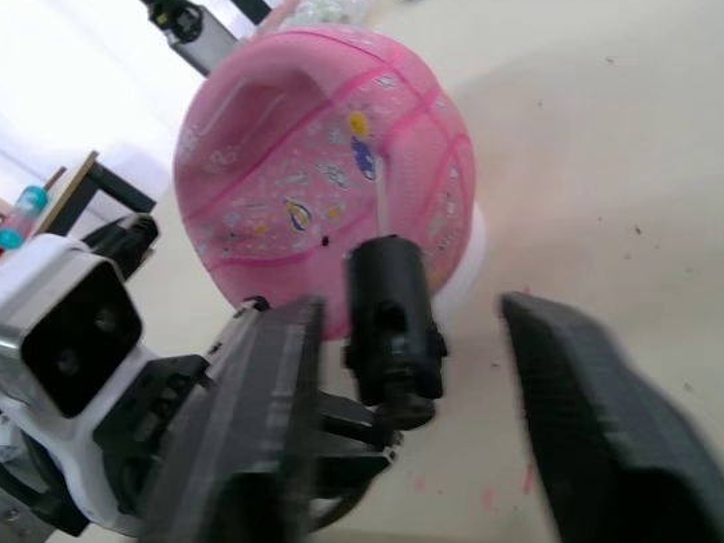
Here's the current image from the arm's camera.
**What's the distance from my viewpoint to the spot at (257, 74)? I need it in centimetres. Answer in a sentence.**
Seen from the camera, the spot at (257, 74) lies at a depth of 25.6cm.

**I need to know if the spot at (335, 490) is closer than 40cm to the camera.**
yes

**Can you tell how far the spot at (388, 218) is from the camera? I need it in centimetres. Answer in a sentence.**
The camera is separated from the spot at (388, 218) by 22.7cm.

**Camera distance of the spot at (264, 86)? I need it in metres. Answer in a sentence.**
Along the camera's viewing axis, the spot at (264, 86) is 0.260m out.

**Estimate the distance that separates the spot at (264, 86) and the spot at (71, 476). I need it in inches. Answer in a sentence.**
From the spot at (264, 86) to the spot at (71, 476) it is 7.5in.

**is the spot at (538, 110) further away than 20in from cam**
no

